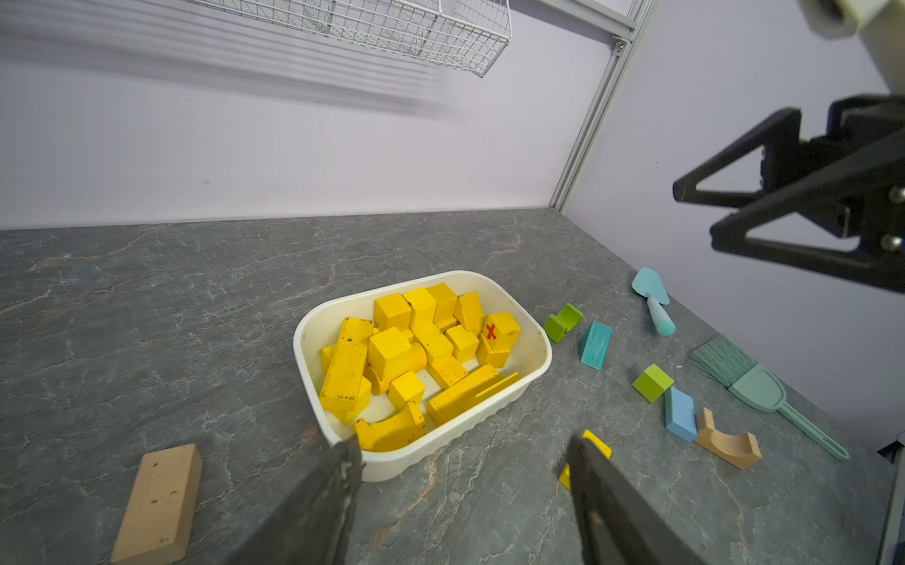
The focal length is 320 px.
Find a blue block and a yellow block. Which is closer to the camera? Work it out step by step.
Blue block: at (595, 342), depth ~ 43.9 cm
Yellow block: at (341, 387), depth ~ 27.4 cm
Compare the depths: 27.4 < 43.9
Closer: yellow block
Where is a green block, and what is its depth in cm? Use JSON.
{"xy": [655, 381], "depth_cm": 40.2}
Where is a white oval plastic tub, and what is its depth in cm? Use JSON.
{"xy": [318, 326], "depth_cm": 31.1}
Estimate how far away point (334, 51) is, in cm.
47.6
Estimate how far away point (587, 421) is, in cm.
36.7
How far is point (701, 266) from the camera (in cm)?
62.6
